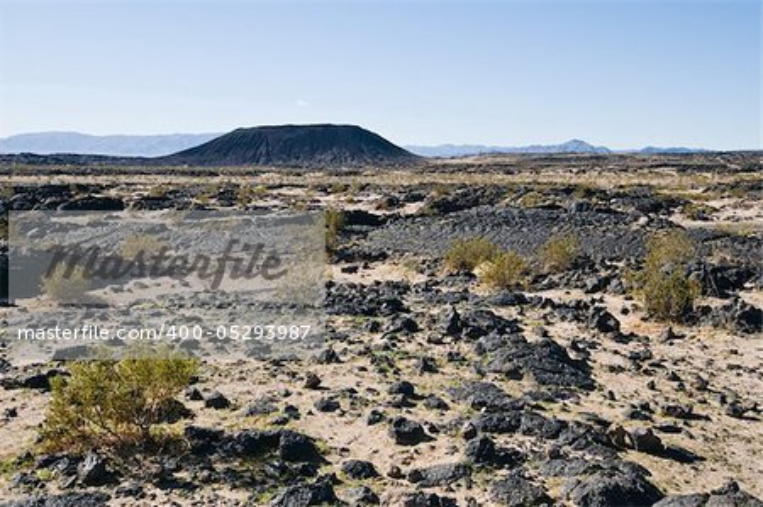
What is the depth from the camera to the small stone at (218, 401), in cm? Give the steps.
Opposite edges: (203, 401), (230, 402)
Actual span across the view ~ 38.8 cm
Apparent span = sqrt((230 - 203)**2 + (402 - 401)**2) = 27 px
Focal length ~ 740 px
Depth = focal length * actual span / apparent span = 740 * 38.8 / 27 = 1063.4 cm
